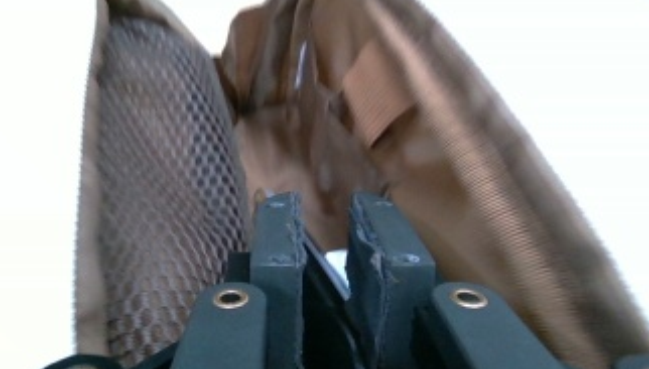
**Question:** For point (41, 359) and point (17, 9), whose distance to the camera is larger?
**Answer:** Point (17, 9).

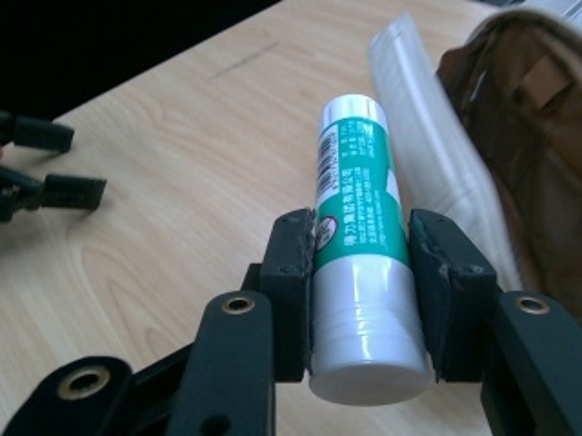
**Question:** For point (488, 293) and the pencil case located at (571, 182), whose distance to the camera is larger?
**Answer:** The pencil case located at (571, 182).

